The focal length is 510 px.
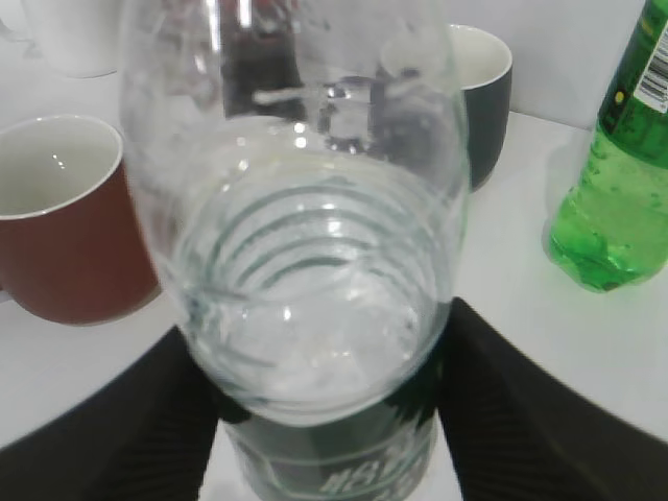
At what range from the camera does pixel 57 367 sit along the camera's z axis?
0.769 ft

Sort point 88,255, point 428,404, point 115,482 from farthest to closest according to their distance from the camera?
point 88,255, point 428,404, point 115,482

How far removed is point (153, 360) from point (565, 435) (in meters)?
0.066

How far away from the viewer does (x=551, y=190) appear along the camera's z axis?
29.4 centimetres

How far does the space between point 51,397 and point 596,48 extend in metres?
0.348

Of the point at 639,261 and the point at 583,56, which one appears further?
the point at 583,56

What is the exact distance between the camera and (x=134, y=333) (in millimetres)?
244

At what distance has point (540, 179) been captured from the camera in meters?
0.300

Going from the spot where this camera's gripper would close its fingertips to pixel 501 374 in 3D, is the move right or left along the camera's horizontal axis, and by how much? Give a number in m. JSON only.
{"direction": "right", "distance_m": 0.028}

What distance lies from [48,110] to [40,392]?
245mm

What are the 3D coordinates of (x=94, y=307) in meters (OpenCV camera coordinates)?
(-0.109, 0.034, 0.232)

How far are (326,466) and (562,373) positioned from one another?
16.6 centimetres

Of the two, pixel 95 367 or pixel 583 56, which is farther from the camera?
pixel 583 56

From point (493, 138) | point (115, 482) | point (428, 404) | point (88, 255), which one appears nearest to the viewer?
point (115, 482)

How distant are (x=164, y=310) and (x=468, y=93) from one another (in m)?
0.188

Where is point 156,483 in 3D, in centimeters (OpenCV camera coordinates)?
(-2.6, 3.7, 7.6)

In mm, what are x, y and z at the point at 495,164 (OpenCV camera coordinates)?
(94, -40, 303)

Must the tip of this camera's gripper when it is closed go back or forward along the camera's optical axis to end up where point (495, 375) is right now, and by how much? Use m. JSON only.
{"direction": "back", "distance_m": 0.037}

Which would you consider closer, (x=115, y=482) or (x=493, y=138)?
(x=115, y=482)

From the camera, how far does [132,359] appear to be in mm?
235

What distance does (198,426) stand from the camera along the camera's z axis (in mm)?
98

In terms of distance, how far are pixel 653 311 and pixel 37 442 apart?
0.251 metres

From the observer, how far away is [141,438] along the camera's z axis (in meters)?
0.071

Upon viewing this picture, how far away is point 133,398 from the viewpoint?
79mm

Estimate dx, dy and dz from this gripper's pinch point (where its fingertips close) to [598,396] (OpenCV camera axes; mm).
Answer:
(109, 42, 92)

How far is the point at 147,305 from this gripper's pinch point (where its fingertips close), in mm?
162

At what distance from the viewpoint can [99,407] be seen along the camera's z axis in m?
0.077
